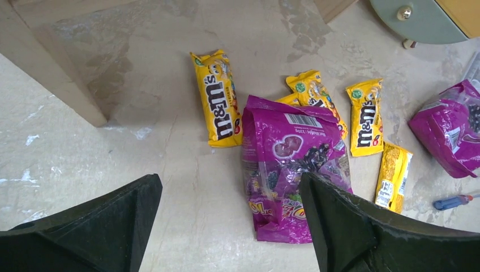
Q1. Horizontal direction for moving the packet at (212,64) to the magenta bag at (294,145)? (left/right)
A1. right

Q2. Is the magenta bag at (294,145) located up or down from the packet, as seen in the picture?
A2. down

